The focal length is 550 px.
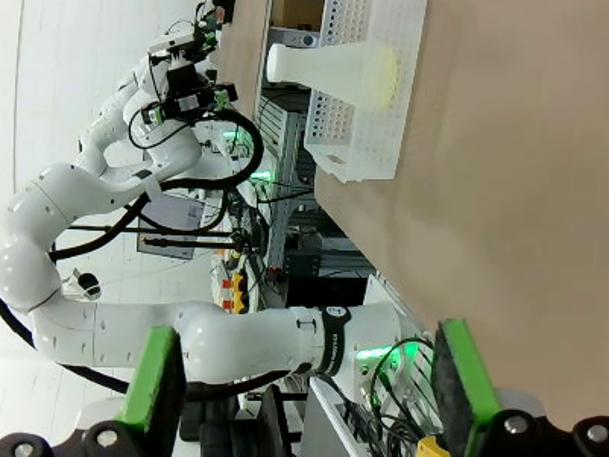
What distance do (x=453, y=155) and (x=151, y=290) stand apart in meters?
3.59

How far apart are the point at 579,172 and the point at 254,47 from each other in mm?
1511

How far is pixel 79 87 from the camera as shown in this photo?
3671 millimetres

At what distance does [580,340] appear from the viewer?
15.72 inches

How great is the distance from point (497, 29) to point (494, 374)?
1.127ft

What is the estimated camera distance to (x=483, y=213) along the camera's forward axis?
21.26 inches

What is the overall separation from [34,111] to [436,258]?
3.77 meters

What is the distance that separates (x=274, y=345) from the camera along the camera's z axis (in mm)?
887

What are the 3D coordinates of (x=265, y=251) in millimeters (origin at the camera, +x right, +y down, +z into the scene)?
(-151, 88, 2123)

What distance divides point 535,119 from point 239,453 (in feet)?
8.54

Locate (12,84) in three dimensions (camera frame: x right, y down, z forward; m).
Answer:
(-2.097, -1.026, 3.501)

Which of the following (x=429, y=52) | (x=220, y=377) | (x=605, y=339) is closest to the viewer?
(x=605, y=339)

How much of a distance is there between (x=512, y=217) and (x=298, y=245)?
1.77m

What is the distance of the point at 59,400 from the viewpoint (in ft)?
9.50

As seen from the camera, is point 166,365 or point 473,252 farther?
point 473,252

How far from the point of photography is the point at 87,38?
140.12 inches

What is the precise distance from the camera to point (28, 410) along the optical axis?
2.75 metres

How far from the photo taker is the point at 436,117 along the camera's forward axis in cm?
63.7

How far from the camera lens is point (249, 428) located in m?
2.80

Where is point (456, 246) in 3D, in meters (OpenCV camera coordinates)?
(0.165, 0.021, 0.587)

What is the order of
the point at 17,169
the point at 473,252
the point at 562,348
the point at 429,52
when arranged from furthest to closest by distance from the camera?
1. the point at 17,169
2. the point at 429,52
3. the point at 473,252
4. the point at 562,348

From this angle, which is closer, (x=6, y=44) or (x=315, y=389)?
(x=315, y=389)

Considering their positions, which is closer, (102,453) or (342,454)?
(102,453)
